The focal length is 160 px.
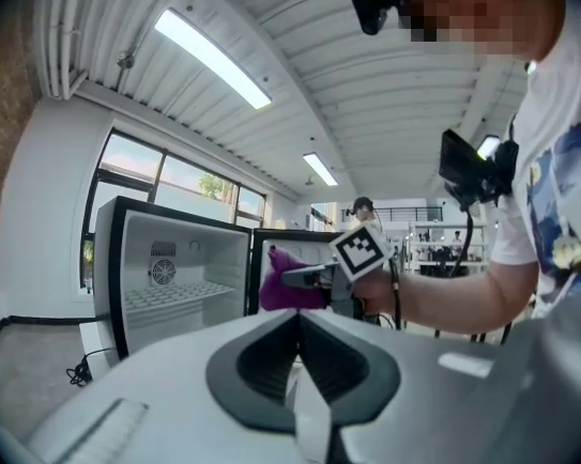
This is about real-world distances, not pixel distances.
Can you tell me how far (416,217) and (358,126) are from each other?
9.556 ft

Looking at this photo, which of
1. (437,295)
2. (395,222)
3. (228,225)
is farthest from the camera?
(395,222)

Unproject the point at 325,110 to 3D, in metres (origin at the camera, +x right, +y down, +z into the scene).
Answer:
(0.410, -1.438, 1.603)

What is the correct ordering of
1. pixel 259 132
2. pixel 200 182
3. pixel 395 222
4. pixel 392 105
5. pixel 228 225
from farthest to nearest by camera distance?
pixel 395 222
pixel 200 182
pixel 259 132
pixel 392 105
pixel 228 225

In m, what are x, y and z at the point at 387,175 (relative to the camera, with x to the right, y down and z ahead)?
(1.982, -1.153, 2.867)

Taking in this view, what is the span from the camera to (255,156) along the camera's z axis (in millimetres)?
2743

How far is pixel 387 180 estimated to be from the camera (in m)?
3.023

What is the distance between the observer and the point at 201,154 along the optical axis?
2271 mm

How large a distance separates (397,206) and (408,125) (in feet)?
8.262

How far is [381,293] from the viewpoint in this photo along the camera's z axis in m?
0.209

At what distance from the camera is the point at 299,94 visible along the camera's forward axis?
122.5cm

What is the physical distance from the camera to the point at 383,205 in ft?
12.272

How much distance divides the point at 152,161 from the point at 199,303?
8.132ft

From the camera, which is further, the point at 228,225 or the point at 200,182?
the point at 200,182

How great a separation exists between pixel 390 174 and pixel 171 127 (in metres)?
3.835

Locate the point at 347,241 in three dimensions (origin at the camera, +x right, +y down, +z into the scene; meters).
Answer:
(0.081, 0.013, 0.221)

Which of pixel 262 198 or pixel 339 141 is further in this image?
pixel 262 198

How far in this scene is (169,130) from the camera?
169.5 centimetres

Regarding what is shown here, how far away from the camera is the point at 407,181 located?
292.6 cm

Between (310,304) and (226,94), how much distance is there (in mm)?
2159

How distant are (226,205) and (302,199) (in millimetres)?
2104

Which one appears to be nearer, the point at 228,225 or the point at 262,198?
the point at 228,225

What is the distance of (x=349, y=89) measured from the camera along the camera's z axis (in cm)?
125.7
